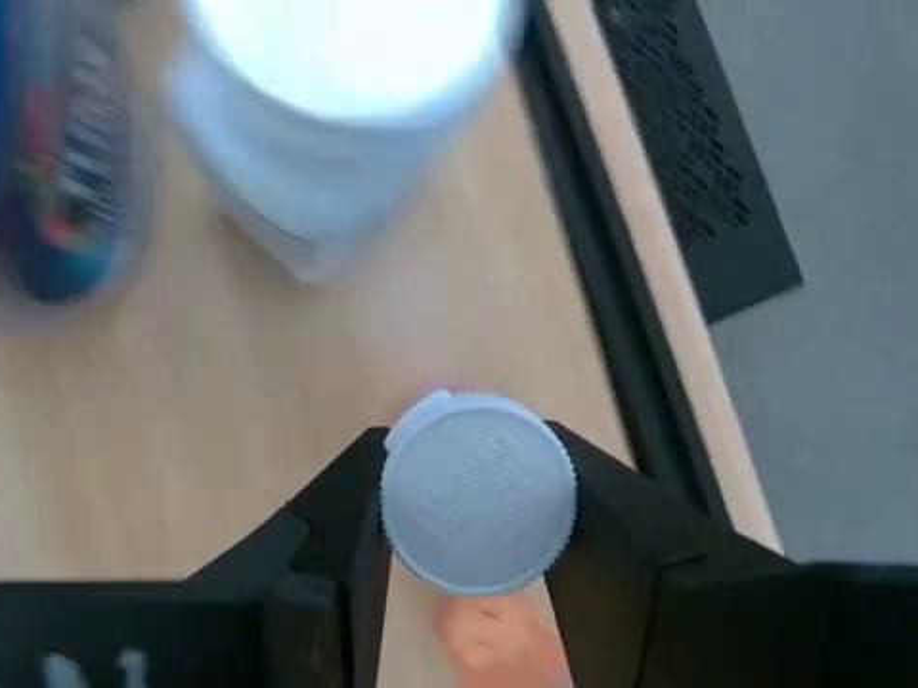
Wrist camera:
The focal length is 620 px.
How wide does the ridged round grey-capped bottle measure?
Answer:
1.0 inches.
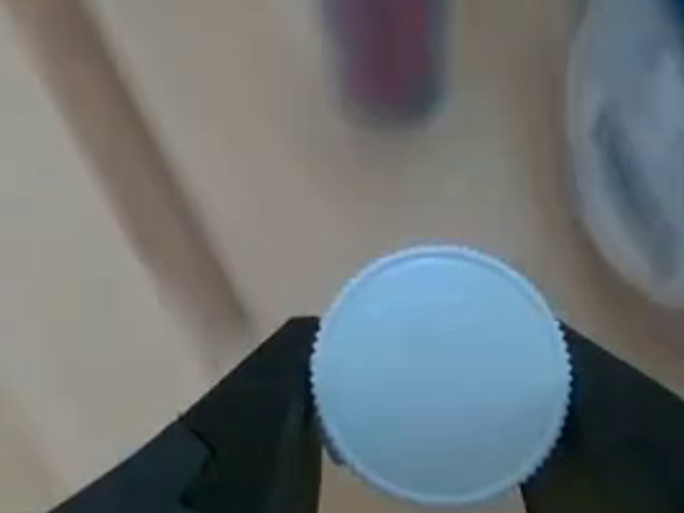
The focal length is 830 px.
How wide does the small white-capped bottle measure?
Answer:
1.0 inches.
